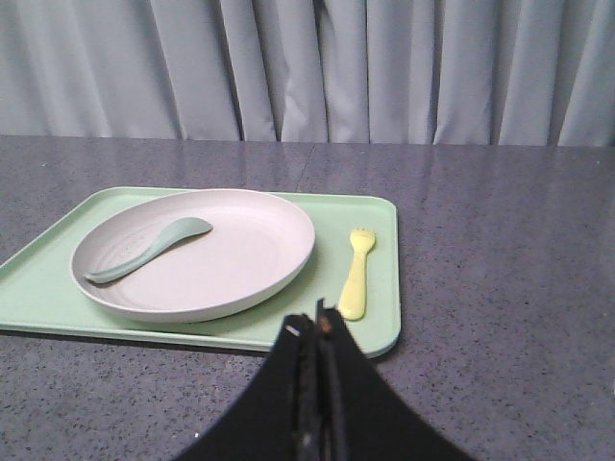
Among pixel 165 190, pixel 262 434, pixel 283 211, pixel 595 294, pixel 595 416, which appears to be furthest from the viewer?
pixel 165 190

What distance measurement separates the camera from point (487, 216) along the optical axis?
0.543 metres

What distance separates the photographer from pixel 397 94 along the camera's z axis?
0.757 meters

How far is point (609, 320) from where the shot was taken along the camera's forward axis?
0.381 meters

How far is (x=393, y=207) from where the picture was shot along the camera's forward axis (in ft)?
1.777

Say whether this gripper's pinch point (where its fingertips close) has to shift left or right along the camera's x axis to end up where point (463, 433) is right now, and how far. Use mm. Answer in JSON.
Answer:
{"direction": "right", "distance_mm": 95}

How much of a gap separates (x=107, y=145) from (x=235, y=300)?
1.803 ft

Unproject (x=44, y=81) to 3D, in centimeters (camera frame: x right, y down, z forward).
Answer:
(-45.2, -24.1, 83.1)

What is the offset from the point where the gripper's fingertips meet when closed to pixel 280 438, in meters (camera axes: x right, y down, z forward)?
(-0.006, -0.002, -0.051)

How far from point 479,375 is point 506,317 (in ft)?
0.241

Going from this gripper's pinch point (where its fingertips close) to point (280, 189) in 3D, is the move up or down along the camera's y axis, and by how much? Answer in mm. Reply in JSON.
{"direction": "up", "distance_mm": 72}

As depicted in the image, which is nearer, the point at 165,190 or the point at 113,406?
the point at 113,406

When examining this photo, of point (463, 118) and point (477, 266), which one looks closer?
point (477, 266)

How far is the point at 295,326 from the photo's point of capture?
0.339 ft

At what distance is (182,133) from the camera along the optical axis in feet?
2.788

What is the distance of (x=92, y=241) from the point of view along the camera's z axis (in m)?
0.463

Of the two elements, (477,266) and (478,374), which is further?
(477,266)

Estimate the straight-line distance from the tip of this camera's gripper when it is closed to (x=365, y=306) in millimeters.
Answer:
290

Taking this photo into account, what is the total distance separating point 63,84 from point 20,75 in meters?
0.078

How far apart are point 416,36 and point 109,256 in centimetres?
53.1

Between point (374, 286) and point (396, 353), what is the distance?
8.2 cm

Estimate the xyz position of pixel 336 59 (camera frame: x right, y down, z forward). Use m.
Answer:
(0.052, -0.255, 0.755)

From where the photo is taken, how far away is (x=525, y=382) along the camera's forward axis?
327 millimetres

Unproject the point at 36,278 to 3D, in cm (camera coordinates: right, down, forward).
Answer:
(-25.5, 5.6, 45.4)

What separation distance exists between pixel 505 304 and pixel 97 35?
737mm

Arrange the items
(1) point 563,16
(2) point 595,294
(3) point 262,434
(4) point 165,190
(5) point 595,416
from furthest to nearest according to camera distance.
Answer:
(1) point 563,16
(4) point 165,190
(2) point 595,294
(5) point 595,416
(3) point 262,434

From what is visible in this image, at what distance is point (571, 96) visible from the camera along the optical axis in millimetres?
705
